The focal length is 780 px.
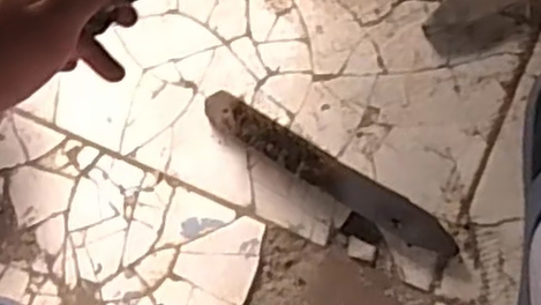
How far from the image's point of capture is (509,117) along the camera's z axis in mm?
671

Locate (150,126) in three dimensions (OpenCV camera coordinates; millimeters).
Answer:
(-105, -23, 675)

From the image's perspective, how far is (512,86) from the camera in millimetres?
675

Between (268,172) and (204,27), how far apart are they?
5.52 inches

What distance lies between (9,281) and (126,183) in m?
0.133

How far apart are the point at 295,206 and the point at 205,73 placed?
13.9 centimetres

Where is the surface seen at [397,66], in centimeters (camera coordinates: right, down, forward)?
(10.8, -7.4, 67.8)

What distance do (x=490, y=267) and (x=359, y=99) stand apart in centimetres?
17.4

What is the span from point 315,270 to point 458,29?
23.9 centimetres

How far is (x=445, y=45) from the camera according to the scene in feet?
2.219

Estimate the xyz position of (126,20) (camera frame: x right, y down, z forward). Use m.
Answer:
(-0.082, -0.075, 0.433)

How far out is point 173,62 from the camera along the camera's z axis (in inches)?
26.81

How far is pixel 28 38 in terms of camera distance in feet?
1.088

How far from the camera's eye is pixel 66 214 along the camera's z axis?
0.672m

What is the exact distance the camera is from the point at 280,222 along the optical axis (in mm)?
672

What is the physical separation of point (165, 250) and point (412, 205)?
212 mm

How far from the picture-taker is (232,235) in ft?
2.199

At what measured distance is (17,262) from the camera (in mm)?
669
